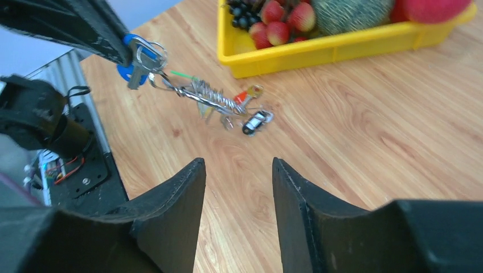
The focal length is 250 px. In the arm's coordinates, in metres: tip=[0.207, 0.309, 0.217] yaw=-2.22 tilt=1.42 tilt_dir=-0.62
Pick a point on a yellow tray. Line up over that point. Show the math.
Yellow tray: pixel (408, 35)
Going straight down, the gripper lands at: (265, 227)
Offset right in the picture ≈ 0.235 m
Offset up in the picture ≈ 0.253 m
Picture right, in the arm's axes = (cos(yaw), sin(yaw)) = (cos(-2.22), sin(-2.22)) = (-0.605, -0.797)
Picture up, in the arm's axes = (-sin(yaw), cos(yaw)) = (0.797, -0.605)
Move = offset right · picture right + offset up · picture up = 0.235 · (-0.605, -0.797) + 0.253 · (0.797, -0.605) = (0.059, -0.340) m
Target = tip + move = (0.207, 0.309) + (0.059, -0.340) = (0.266, -0.031) m
Distance to move = √(0.059² + (-0.340)²) = 0.345 m
Lined up already (within 0.02 m)? 0.345 ≥ 0.02, so no
